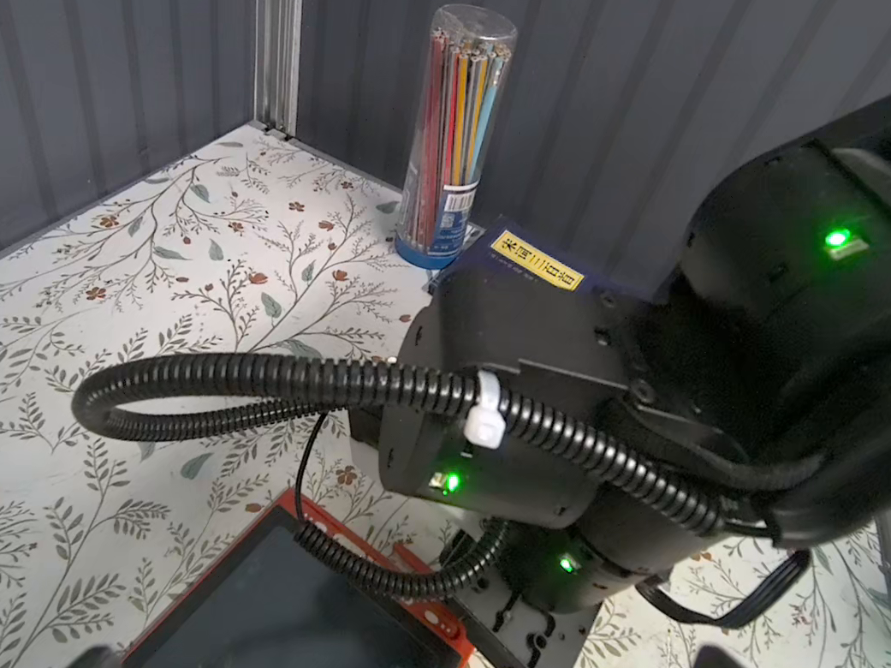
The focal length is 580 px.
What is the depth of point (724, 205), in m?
0.160
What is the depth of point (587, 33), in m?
0.542
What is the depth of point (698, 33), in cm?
50.3
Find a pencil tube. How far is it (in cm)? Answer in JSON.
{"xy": [472, 36], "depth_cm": 43.9}
